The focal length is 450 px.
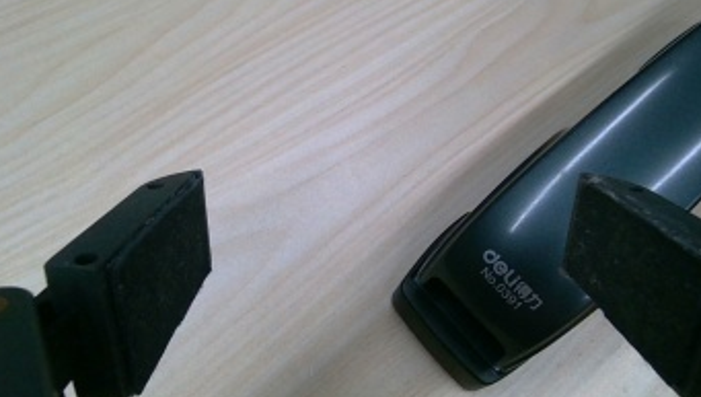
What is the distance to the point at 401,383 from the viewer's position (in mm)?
158

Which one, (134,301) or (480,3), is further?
(480,3)

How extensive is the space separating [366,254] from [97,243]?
11.7 cm

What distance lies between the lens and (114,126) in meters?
0.197

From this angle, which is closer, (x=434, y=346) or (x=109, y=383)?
(x=109, y=383)

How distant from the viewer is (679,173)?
131 millimetres

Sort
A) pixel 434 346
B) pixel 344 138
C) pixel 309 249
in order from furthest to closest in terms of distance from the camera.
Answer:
pixel 344 138, pixel 309 249, pixel 434 346

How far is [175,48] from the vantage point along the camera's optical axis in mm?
219

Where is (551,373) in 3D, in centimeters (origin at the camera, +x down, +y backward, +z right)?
(6.4, -16.1, 7.4)

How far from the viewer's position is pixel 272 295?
16.9cm

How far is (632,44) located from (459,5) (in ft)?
0.315

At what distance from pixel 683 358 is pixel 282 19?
219mm

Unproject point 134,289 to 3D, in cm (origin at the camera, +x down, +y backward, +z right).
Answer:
(1.4, -7.2, -3.5)

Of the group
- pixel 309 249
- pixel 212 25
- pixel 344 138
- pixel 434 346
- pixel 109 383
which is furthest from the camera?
pixel 212 25

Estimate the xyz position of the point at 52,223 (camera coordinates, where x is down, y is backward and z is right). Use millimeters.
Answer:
(10, -177, -117)

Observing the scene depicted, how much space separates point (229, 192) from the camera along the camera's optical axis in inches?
7.35

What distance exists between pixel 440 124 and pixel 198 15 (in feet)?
0.446

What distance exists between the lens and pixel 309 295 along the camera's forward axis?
0.557 ft

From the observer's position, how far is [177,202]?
8.7cm

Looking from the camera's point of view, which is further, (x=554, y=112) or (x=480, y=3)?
(x=480, y=3)

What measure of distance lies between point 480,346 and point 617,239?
0.243 ft

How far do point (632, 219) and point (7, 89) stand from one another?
0.806ft

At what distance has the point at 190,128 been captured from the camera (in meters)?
0.199
